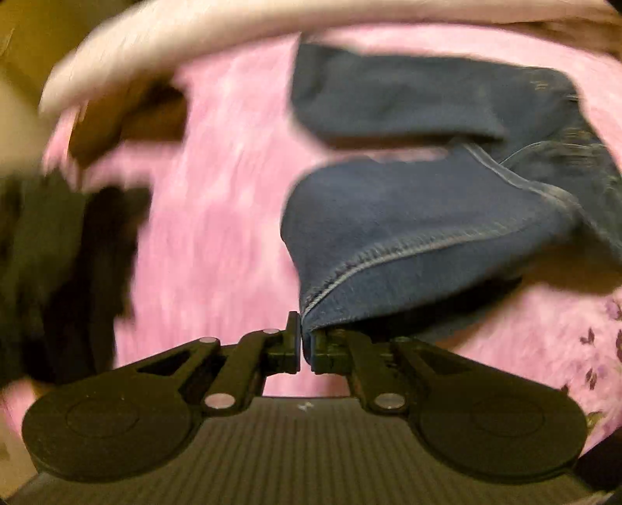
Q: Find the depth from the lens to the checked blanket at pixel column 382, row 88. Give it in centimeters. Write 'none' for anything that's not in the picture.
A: none
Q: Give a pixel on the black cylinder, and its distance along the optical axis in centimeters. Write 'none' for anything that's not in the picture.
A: none
